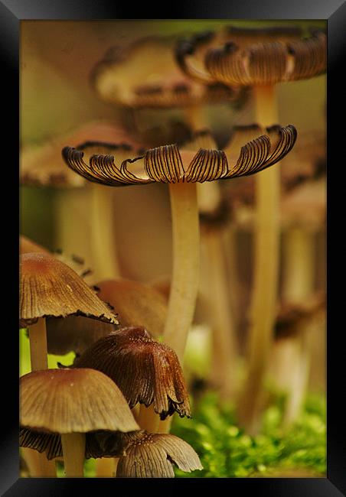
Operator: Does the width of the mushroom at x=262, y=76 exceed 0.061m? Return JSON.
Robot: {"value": false}
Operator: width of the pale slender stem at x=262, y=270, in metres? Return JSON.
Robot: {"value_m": 0.006}
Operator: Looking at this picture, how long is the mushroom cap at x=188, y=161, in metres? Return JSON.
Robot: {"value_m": 0.034}
